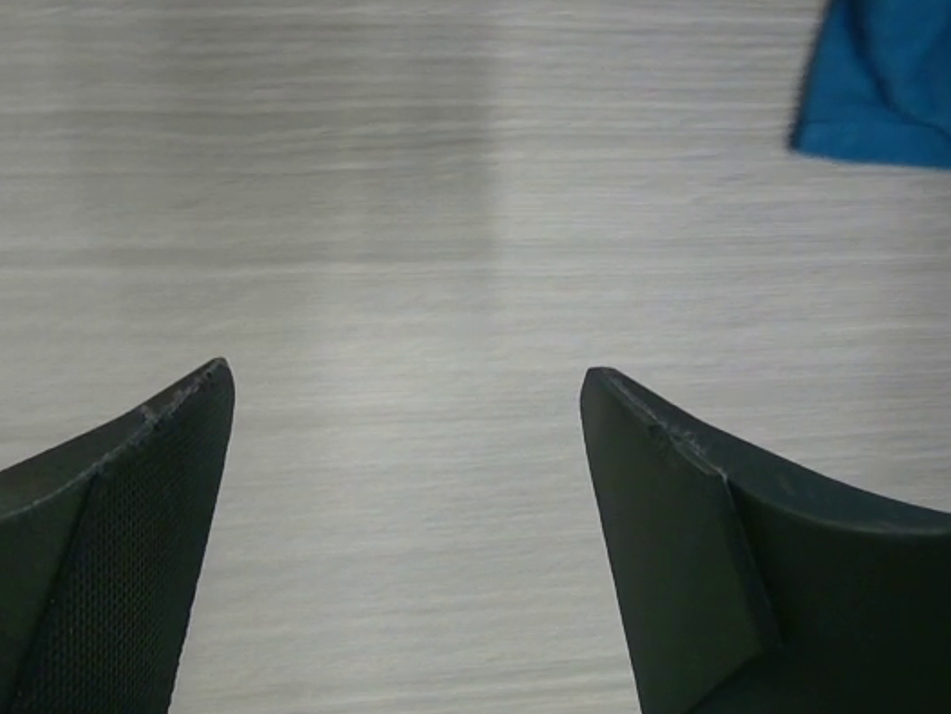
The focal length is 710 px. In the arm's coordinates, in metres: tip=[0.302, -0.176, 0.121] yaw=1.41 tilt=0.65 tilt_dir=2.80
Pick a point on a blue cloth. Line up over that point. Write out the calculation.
Blue cloth: at (906, 76)
Going straight down, the gripper lands at: (374, 270)
Gap right in the picture ~ 0.190 m
Gap up in the picture ~ 0.068 m
Picture right, in the arm's axes = (cos(yaw), sin(yaw)) = (cos(1.41), sin(1.41)) = (0.160, 0.987)
Picture up, in the arm's axes = (-sin(yaw), cos(yaw)) = (-0.987, 0.160)
Move = gap right * picture right + gap up * picture up = 0.190 * (0.160, 0.987) + 0.068 * (-0.987, 0.160) = (-0.037, 0.198) m
Target = tip + move = (0.302, -0.176) + (-0.037, 0.198) = (0.265, 0.022) m
Length of the move = sqrt((-0.037)**2 + 0.198**2) = 0.201 m
Lined up already (within 0.02 m)? 0.201 >= 0.02, so no
